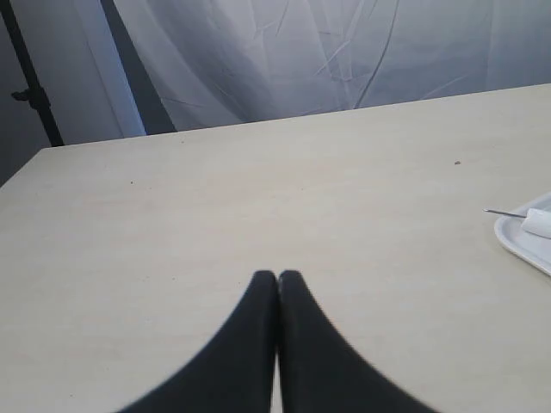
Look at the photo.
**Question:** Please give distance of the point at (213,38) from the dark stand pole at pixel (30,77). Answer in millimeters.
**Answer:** The distance is about 316mm.

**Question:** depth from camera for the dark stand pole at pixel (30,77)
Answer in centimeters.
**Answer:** 72.7cm from the camera.

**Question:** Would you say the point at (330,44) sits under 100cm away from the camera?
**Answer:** yes

